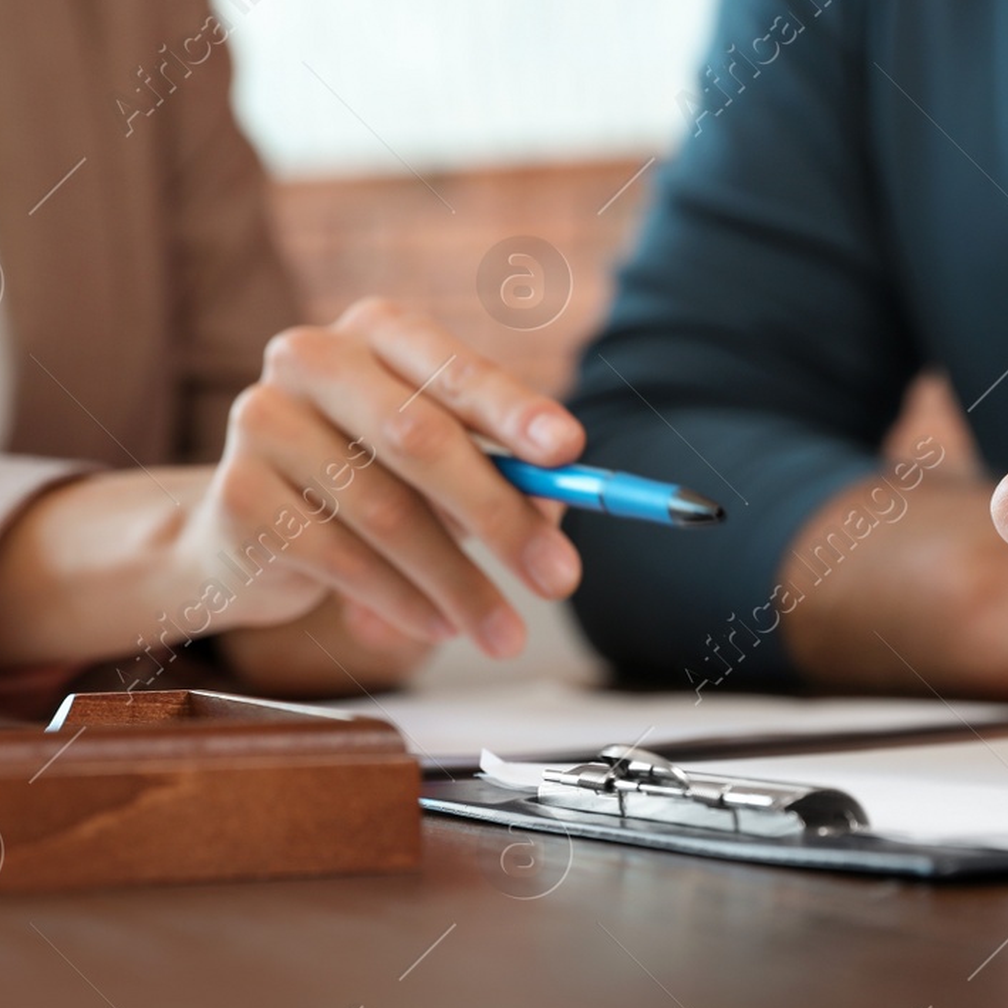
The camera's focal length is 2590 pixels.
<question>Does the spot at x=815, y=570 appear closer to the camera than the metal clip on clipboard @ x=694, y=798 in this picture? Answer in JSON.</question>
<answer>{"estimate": false}</answer>
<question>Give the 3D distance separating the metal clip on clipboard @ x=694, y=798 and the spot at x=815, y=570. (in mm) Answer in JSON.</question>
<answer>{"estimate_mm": 340}</answer>
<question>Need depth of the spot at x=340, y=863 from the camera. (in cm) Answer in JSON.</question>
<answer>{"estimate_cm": 56.7}</answer>
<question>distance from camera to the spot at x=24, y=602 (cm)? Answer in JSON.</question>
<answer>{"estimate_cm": 90.4}</answer>
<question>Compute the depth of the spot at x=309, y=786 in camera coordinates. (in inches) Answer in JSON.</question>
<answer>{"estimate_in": 22.2}</answer>
